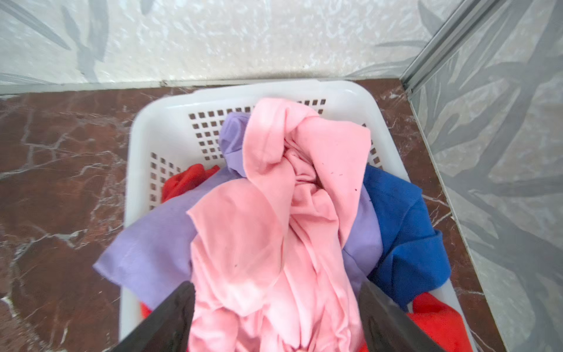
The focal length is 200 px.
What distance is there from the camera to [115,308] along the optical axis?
23.2 centimetres

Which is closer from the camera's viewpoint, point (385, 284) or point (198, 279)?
point (198, 279)

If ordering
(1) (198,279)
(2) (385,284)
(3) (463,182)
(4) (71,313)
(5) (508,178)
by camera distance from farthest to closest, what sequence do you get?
(3) (463,182), (5) (508,178), (4) (71,313), (2) (385,284), (1) (198,279)

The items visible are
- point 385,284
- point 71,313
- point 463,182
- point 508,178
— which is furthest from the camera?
point 463,182

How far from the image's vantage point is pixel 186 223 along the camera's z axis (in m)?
0.16

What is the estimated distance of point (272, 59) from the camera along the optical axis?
35.0cm

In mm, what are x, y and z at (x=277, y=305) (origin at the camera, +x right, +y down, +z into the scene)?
(3, 92, 152)

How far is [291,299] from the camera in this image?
152mm

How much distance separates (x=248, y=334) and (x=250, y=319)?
0.039 feet

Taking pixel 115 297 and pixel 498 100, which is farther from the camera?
pixel 498 100

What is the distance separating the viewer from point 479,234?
322mm

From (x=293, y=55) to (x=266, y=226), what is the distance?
308 millimetres

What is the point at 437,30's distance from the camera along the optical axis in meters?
0.34

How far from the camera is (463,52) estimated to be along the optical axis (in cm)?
32.1

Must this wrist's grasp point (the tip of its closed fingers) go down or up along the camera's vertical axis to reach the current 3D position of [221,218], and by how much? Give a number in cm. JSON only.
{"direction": "up", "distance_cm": 1.9}

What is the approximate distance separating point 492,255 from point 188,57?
567mm

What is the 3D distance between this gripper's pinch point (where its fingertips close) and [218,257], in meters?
0.07

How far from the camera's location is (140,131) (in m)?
0.19

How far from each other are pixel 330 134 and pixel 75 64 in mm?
416

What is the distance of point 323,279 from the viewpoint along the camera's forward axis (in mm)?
157

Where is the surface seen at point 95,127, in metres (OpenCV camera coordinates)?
(-0.271, -0.070, 0.299)

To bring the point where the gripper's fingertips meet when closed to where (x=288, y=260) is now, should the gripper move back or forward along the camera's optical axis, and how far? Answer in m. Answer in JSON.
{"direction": "forward", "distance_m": 0.063}

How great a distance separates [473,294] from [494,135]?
219mm

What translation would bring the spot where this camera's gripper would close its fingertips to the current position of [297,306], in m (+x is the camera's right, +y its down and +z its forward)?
(0.019, 0.042, 0.057)

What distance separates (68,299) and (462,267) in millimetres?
511

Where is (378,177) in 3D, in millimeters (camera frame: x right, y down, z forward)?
(104, 1, 197)

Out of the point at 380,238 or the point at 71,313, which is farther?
the point at 71,313
